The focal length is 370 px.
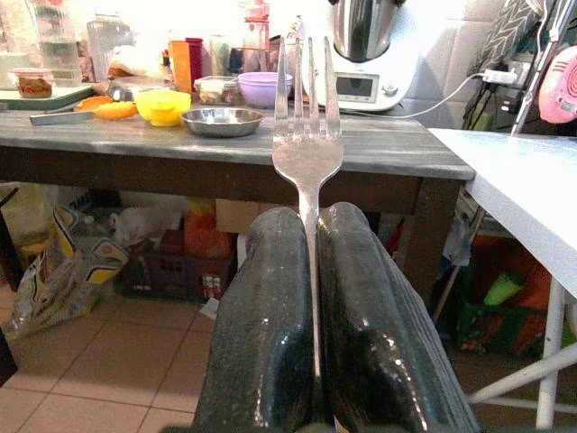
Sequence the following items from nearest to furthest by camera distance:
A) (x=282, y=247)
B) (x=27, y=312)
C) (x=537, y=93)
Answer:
(x=282, y=247)
(x=537, y=93)
(x=27, y=312)

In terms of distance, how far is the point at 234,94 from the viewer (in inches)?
37.78

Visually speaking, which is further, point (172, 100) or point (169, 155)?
point (172, 100)

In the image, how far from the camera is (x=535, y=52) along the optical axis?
0.855 meters

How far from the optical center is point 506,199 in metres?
0.465

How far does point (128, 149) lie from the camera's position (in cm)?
59.9

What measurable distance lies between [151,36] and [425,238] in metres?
1.061

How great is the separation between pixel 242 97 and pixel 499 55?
2.197ft

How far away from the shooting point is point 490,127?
101.6cm

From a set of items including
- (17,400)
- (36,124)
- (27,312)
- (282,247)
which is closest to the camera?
(282,247)

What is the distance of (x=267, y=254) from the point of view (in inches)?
2.84

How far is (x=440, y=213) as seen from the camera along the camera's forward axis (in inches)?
23.87

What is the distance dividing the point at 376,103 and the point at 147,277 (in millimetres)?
952

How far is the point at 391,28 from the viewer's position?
94.2cm

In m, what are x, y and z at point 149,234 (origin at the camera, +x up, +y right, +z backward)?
(-0.085, -0.490, -1.284)

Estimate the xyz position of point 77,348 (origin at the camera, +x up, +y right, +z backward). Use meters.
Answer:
(-0.419, -0.637, -1.094)

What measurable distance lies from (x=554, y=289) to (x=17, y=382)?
129.5 centimetres

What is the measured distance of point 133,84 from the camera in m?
0.849

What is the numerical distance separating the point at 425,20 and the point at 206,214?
90.0 cm

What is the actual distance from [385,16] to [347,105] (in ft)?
0.795

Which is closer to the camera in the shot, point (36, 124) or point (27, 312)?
point (36, 124)

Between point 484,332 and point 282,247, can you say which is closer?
point 282,247

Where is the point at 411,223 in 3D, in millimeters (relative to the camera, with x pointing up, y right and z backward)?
(-23, 211, -627)
